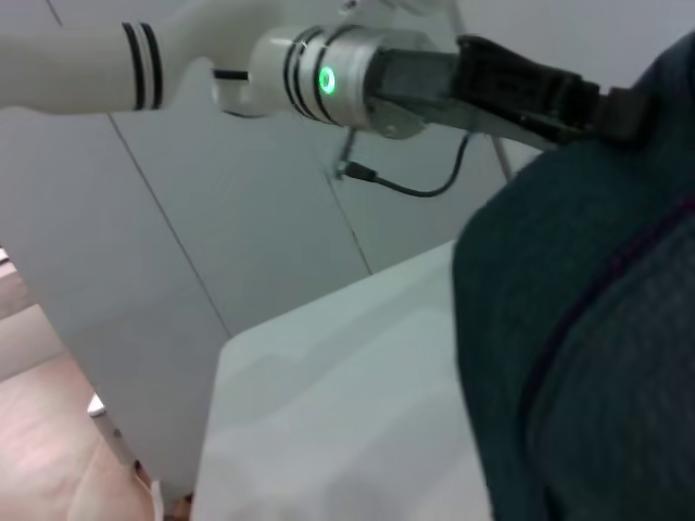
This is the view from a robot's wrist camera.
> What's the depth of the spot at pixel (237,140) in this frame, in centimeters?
140 cm.
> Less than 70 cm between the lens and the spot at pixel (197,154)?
Nope.
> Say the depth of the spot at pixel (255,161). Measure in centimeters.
142 cm.
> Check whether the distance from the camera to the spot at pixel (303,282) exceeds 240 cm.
Nope.
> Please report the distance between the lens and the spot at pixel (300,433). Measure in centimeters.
45 cm.
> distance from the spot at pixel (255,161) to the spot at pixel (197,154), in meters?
0.12 m.
